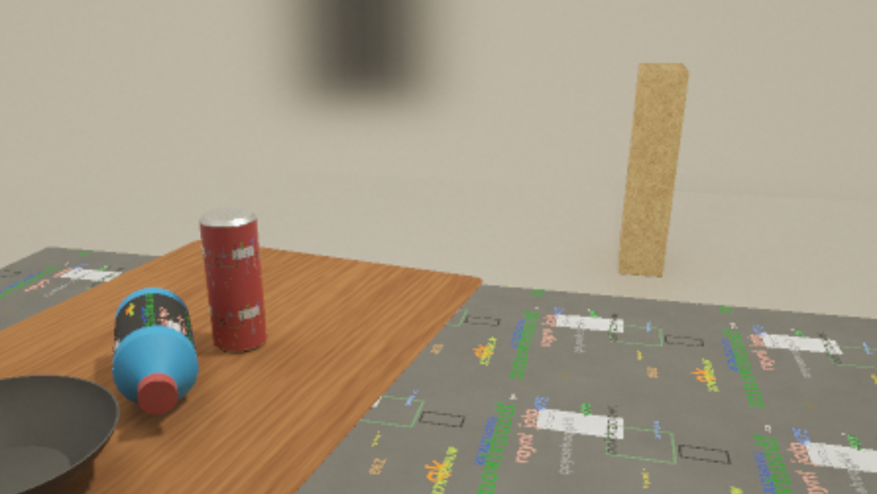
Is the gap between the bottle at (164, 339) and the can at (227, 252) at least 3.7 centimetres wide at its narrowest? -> no
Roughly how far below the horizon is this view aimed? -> 19 degrees
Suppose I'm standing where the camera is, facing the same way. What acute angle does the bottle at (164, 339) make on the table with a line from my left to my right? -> 69 degrees
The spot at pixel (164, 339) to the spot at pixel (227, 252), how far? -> 11.1 centimetres
